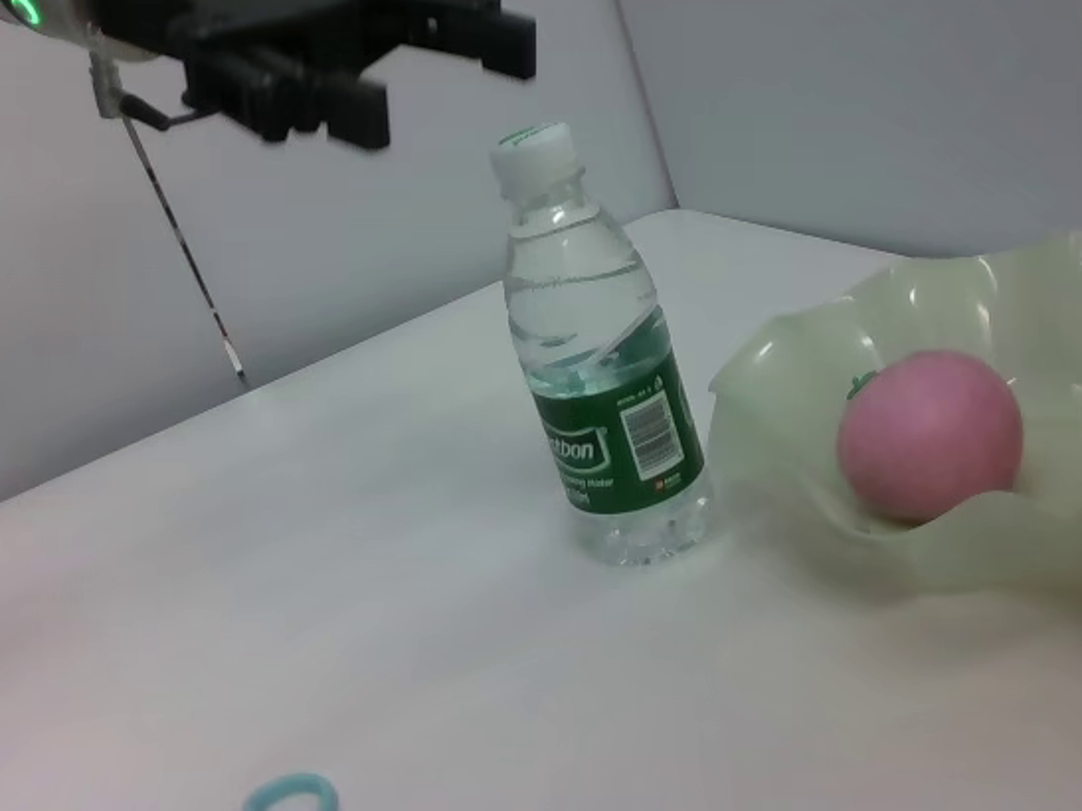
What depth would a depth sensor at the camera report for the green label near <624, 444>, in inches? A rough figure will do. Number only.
18

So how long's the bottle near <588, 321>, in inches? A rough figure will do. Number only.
7

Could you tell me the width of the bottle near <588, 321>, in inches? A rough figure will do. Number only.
2

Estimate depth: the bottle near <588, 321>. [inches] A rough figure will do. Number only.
18

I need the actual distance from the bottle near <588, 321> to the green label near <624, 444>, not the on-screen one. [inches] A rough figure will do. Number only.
2

